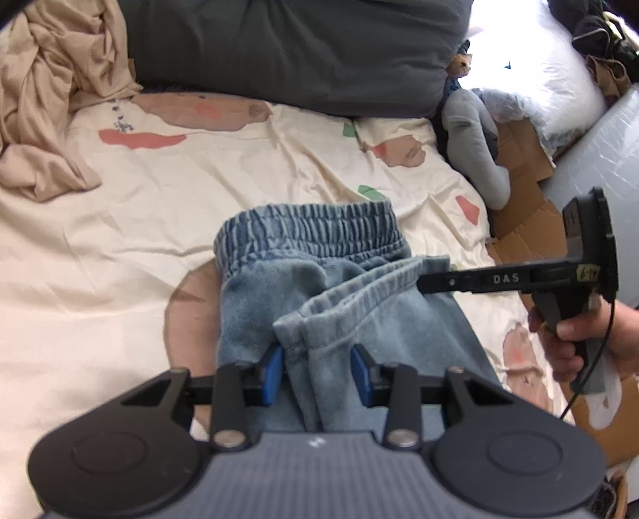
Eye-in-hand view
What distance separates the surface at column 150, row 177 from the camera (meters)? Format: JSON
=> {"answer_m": 0.218}
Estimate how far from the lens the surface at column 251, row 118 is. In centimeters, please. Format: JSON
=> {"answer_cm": 35.7}
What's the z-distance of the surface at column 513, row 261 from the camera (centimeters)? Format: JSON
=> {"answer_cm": 68.1}
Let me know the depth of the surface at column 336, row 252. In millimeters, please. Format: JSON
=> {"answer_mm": 222}
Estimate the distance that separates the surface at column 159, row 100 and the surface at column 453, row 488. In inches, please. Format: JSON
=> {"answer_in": 16.6}
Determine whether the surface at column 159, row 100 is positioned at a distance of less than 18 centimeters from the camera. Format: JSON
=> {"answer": false}
